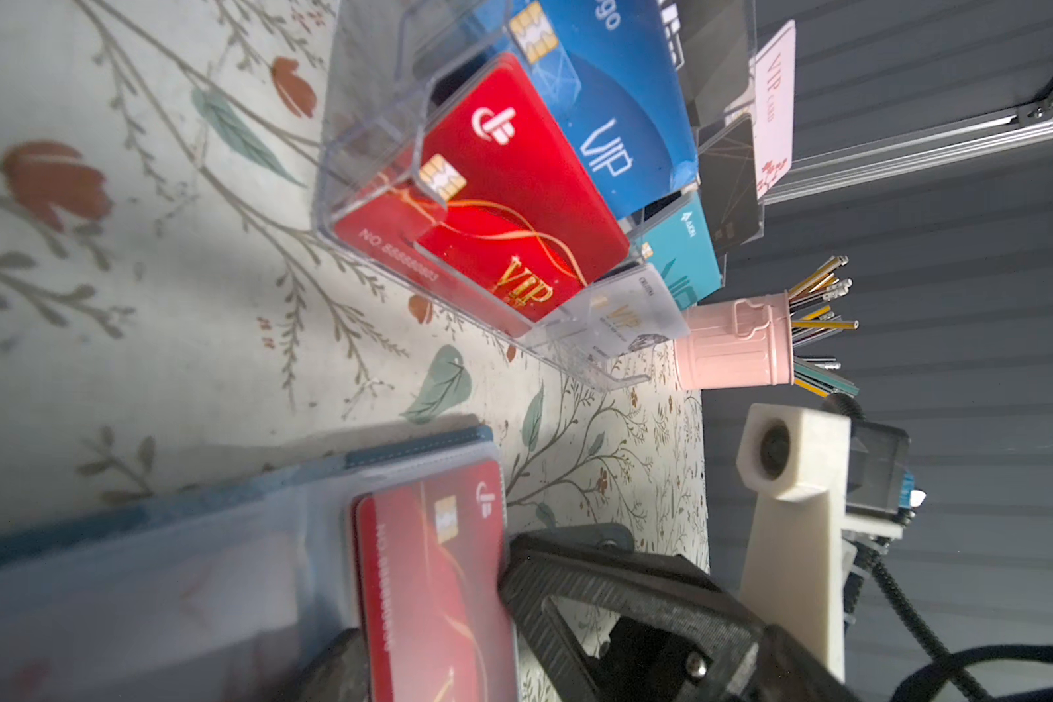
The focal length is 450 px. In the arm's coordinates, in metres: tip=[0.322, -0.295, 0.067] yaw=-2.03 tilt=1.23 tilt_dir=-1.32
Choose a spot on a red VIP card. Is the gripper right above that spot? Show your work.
Red VIP card: at (430, 525)
Where the gripper would land: (412, 633)
Error right in the picture ≈ 0.004 m
Error up in the picture ≈ 0.023 m
Picture right, in the arm's axes = (cos(yaw), sin(yaw)) = (cos(-2.03), sin(-2.03)) = (-0.443, -0.896)
Picture up, in the arm's axes = (-sin(yaw), cos(yaw)) = (0.896, -0.443)
Move = error right · picture right + error up · picture up = 0.004 · (-0.443, -0.896) + 0.023 · (0.896, -0.443) = (0.019, -0.014) m
New position = tip + move = (0.322, -0.295) + (0.019, -0.014) = (0.341, -0.309) m
Length of the move = √(0.019² + (-0.014)²) = 0.024 m
Lined up (within 0.02 m)? 0.024 ≥ 0.02, so no
